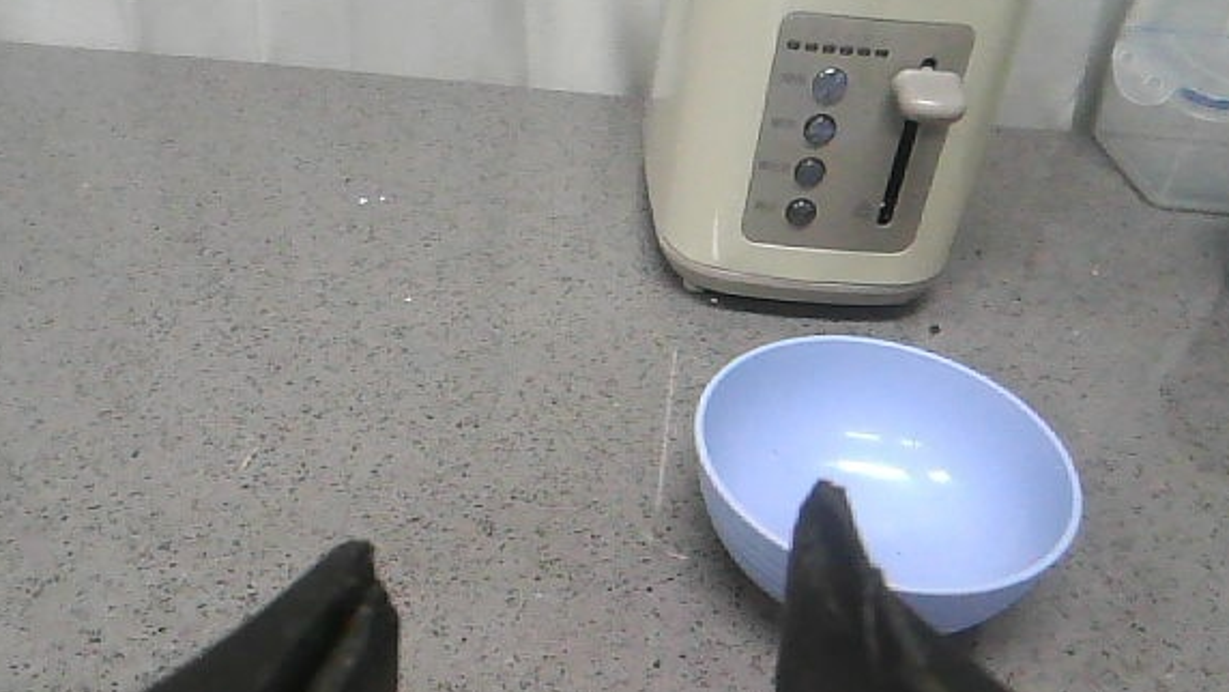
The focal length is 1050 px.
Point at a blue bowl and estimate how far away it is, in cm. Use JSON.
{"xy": [959, 480], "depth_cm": 41.0}
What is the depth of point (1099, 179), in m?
0.689
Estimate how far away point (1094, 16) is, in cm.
70.2
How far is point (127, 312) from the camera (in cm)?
49.0
